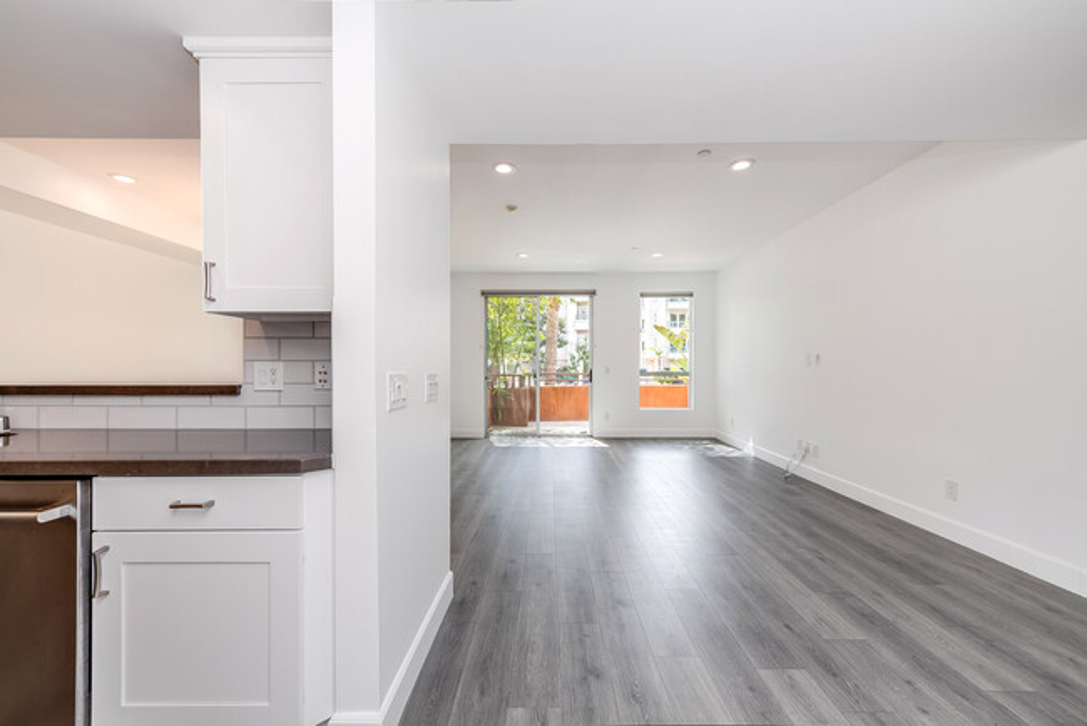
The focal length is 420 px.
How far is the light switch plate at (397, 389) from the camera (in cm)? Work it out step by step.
Edges: (397, 372), (397, 410)
Real span ≈ 12.9 cm
Apparent span = 410 - 372 = 38 px
Distance = focal length * real span / apparent span = 420 * 12.9 / 38 = 142.6 cm
